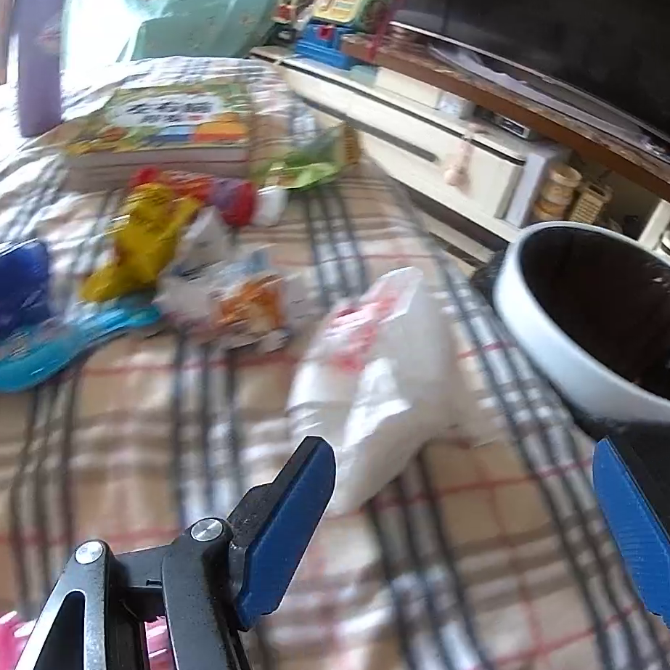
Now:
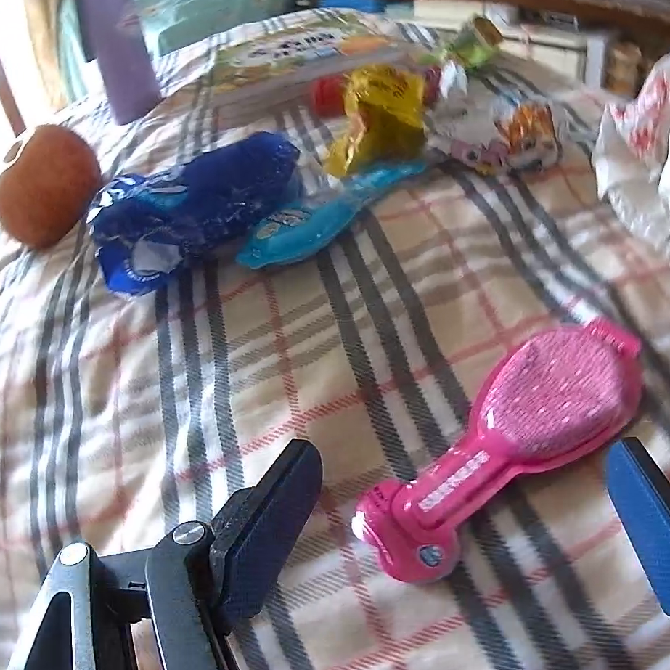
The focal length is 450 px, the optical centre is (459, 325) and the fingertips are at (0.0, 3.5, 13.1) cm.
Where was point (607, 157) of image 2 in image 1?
[318, 364]
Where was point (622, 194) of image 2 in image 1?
[314, 415]
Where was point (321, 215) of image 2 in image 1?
[44, 353]
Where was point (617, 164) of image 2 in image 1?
[324, 376]
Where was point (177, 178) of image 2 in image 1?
out of view
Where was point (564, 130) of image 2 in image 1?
[304, 309]
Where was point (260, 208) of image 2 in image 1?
[8, 323]
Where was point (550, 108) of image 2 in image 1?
[285, 285]
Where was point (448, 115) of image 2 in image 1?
[185, 270]
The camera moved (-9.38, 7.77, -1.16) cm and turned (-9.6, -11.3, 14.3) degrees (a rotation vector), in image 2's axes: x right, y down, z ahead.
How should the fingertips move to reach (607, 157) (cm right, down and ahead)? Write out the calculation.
In image 1: (318, 364)
Lens distortion: too large to triangulate
Estimated depth ≈ 19.3 cm
Right of the camera ≈ 7.0 cm
Down from the camera ≈ -7.9 cm
From the fingertips = (right, down, depth) - fingertips = (7.0, -7.9, 19.3) - (0.0, 3.5, 13.1) = (7.0, -11.4, 6.2) cm
Between the fingers? no
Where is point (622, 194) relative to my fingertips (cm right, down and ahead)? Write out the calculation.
In image 1: (314, 415)
Lens distortion: too large to triangulate
Estimated depth ≈ 19.2 cm
Right of the camera ≈ 7.6 cm
Down from the camera ≈ -6.0 cm
From the fingertips = (right, down, depth) - fingertips = (7.6, -6.0, 19.2) - (0.0, 3.5, 13.1) = (7.6, -9.5, 6.1) cm
Between the fingers? no
